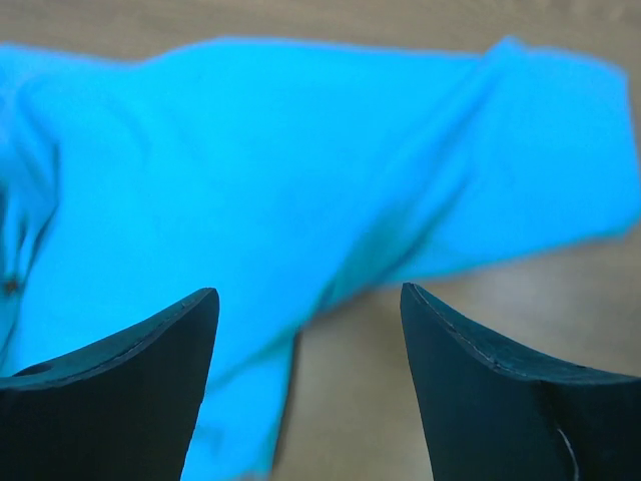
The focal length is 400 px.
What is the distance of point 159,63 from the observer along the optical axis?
32.5 centimetres

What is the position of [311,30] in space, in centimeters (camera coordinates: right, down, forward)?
(-0.8, -15.7, 29.1)

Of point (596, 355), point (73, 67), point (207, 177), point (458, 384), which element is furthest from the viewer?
point (73, 67)

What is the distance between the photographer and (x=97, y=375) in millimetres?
72

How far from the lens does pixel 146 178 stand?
1.054ft

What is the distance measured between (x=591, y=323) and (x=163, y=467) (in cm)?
24.0

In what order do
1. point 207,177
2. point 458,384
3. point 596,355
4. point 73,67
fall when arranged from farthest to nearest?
1. point 73,67
2. point 207,177
3. point 596,355
4. point 458,384

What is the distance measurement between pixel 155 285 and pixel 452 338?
274 mm

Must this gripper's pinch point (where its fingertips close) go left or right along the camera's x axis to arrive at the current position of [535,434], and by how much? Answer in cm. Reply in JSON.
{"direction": "right", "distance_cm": 3.7}

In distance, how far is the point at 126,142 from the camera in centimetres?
32.8

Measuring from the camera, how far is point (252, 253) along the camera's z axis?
0.956ft

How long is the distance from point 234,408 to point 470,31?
30.8 centimetres

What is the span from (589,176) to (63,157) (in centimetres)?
40.5

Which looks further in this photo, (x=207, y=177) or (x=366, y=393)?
(x=207, y=177)

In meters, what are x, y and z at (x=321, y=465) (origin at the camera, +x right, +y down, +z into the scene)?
(-0.001, 0.154, 0.273)

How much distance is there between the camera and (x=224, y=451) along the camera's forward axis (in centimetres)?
28.8

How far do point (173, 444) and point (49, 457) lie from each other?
49 mm

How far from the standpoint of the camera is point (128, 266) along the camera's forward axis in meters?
0.322

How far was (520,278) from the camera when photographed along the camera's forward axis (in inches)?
9.61

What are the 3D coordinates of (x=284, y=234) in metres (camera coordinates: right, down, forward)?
(-0.027, -0.006, 0.285)

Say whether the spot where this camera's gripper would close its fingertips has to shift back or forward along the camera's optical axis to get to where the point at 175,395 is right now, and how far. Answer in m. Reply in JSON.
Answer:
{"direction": "back", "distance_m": 0.040}

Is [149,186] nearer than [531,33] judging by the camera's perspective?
No

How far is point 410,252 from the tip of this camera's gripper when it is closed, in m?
0.130

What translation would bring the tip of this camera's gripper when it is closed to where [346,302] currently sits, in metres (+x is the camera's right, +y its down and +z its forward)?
(0.021, 0.021, 0.125)

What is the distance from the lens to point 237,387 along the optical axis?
0.287 meters

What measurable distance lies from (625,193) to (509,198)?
0.063 meters

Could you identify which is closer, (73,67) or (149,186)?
(149,186)
